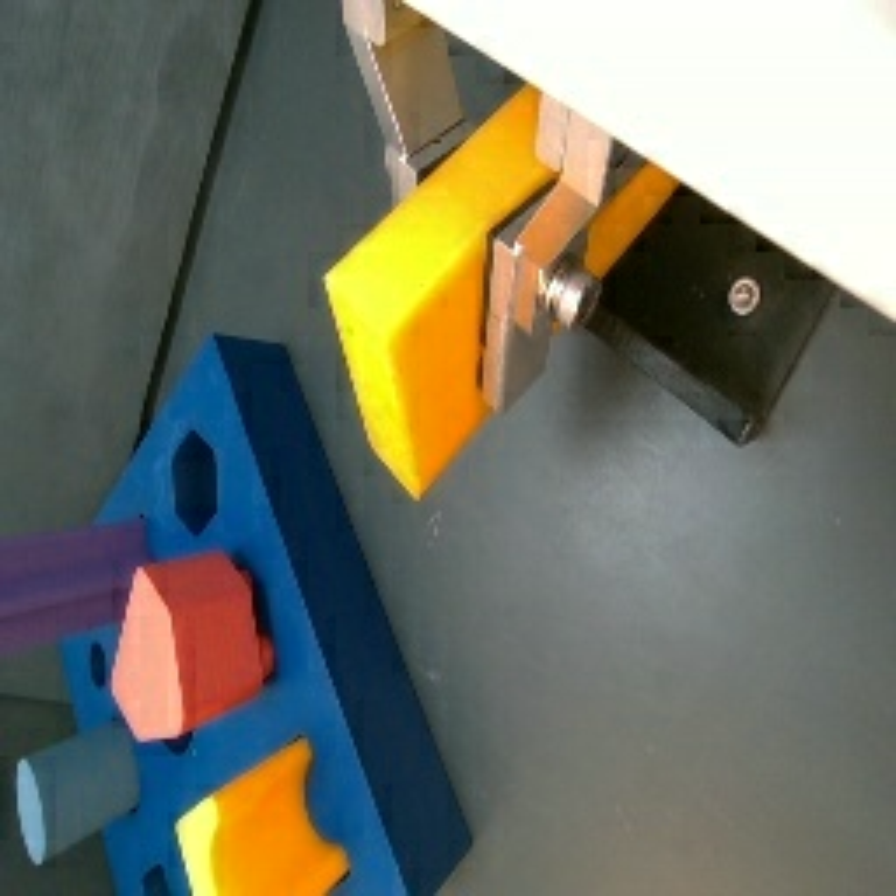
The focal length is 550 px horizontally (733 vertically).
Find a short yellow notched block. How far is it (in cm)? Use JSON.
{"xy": [253, 834], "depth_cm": 23.1}
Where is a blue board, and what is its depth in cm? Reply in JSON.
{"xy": [236, 463], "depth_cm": 27.5}
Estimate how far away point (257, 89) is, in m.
0.34
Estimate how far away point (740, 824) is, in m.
0.20
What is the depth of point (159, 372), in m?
0.40
